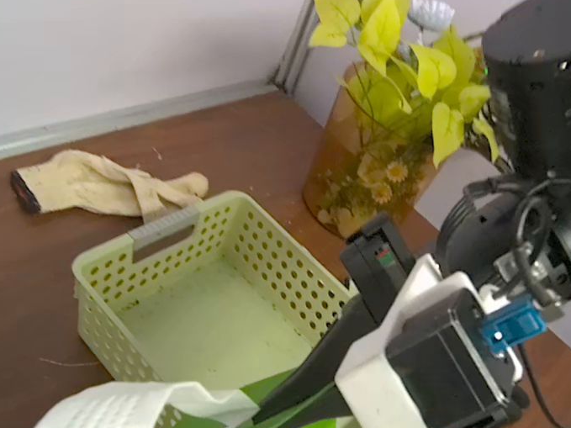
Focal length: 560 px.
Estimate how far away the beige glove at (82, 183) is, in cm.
60.9
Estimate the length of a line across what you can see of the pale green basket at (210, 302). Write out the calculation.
Physical size ≈ 22.8 cm
Edge pixels: (91, 347), (313, 258)
Apparent size = √((313 - 91)² + (347 - 258)²) = 239 px
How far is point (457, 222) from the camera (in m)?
0.271
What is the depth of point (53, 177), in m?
0.618
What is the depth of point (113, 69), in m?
0.710
